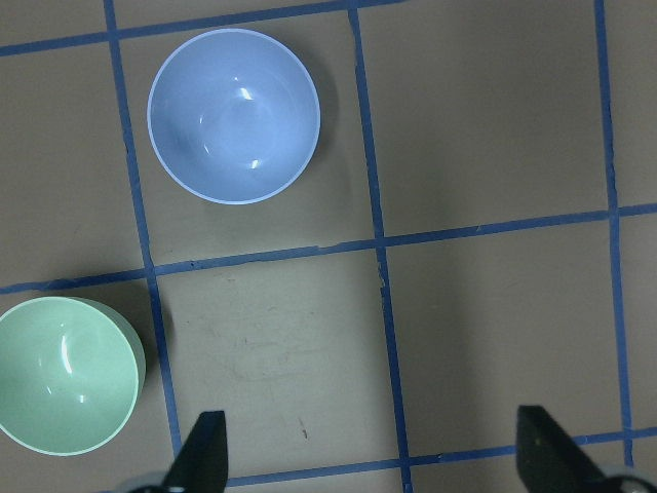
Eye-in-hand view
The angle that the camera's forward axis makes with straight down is 5°.
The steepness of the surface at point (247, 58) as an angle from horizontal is 61°.
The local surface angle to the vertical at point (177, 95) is 24°.
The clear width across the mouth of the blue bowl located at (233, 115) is 14.1 centimeters.
